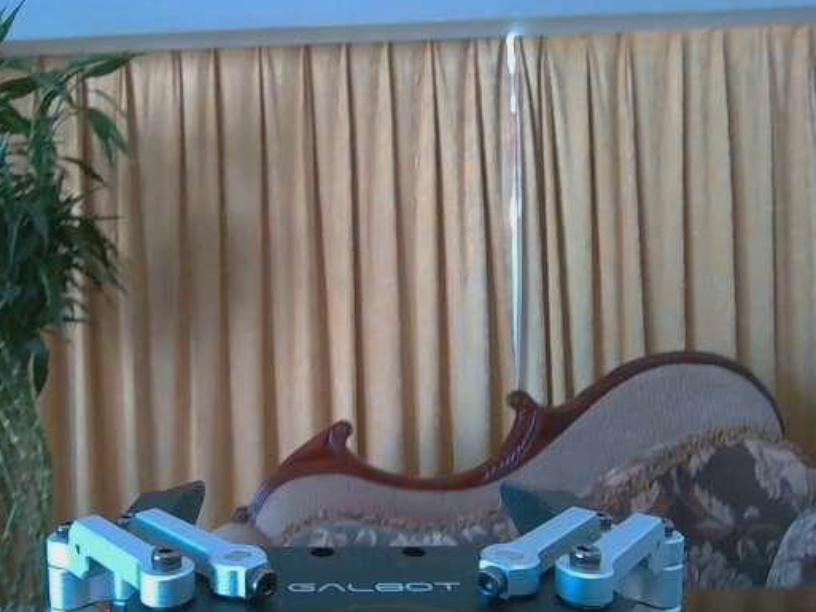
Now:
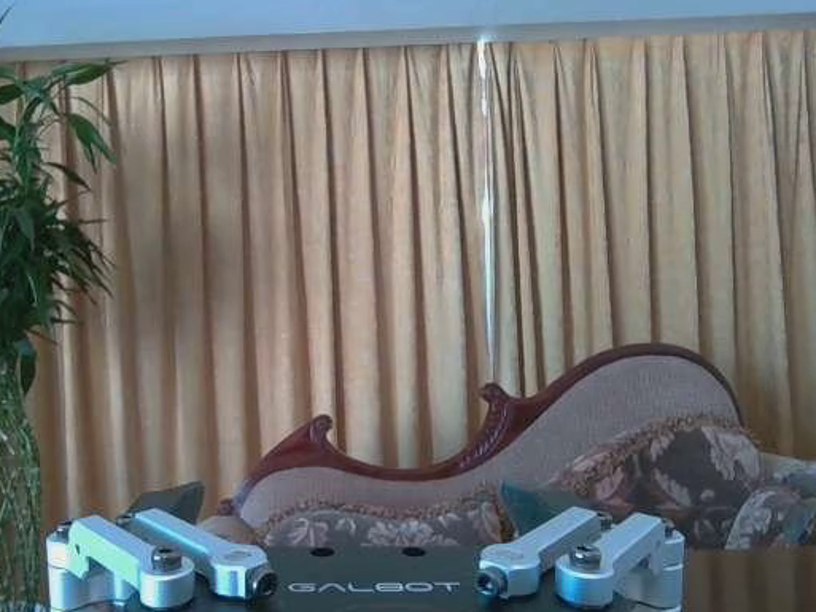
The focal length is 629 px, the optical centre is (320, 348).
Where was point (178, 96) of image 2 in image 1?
[198, 90]
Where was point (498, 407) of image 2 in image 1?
[526, 416]
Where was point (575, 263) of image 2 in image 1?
[605, 266]
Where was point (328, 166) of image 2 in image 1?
[350, 163]
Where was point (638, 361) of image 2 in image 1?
[674, 370]
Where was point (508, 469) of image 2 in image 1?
[535, 481]
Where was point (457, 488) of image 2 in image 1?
[482, 500]
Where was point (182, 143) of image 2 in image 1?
[201, 139]
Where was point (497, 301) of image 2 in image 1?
[523, 304]
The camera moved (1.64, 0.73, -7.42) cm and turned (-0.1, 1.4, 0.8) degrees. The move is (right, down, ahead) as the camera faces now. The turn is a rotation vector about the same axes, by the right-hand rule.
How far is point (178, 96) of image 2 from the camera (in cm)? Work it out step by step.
Match in image 1: (198, 90)
Lens distortion: small
With the camera's turn undone = (198, 90) rotated by (0.1, -1.4, -0.8) degrees = (178, 89)
Shift in y = 89 − 96 = -7 px, too small to triangulate
Estimated depth ≈ 255.2 cm
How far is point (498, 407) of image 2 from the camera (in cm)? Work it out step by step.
Match in image 1: (526, 416)
Lens distortion: small
With the camera's turn undone = (526, 416) rotated by (0.1, -1.4, -0.8) degrees = (510, 412)
Shift in x = 510 − 498 = 12 px
Pixels from centre = 510 − 320 = 190 px
Depth = (focal length × move right − pixels from centre × move ahead) ÷ shift = (629 × 1.64 − 190 × (-7.42)) ÷ 12 = (1031.56 − (-1409.8)) ÷ 12 = 2441.36 ÷ 12 = 203.4 cm
